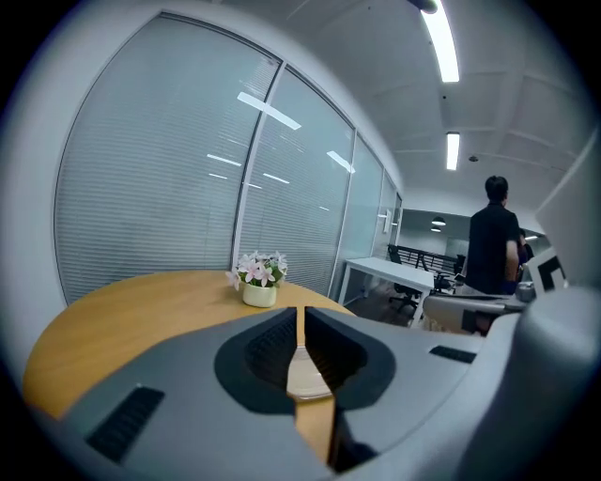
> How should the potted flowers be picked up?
Grip the pot gently by its sides and keep it upright, without squeezing the petals.
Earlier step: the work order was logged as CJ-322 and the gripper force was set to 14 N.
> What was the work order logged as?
The work order was logged as CJ-322.
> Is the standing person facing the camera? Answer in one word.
No
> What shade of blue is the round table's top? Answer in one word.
Brown
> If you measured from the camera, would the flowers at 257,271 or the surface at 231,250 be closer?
the flowers at 257,271
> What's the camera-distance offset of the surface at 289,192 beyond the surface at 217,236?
25.2 centimeters
